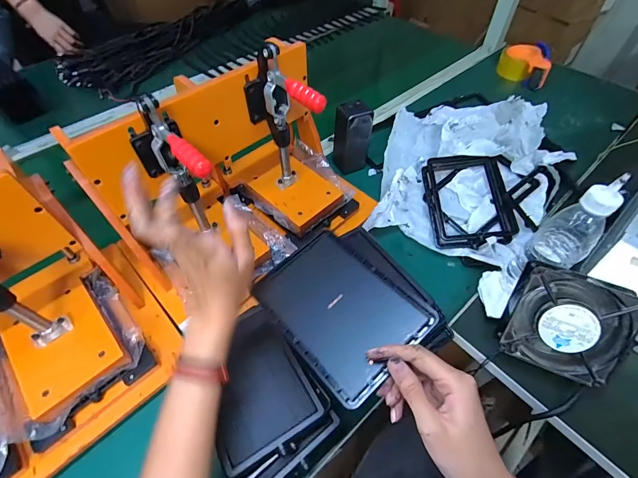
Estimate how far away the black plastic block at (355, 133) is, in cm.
63.6
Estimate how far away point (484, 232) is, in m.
0.560
